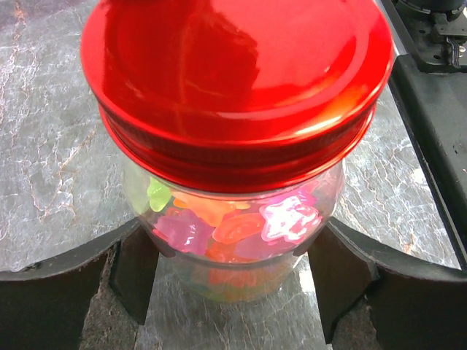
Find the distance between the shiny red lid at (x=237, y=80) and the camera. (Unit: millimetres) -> Estimated at 50 mm.
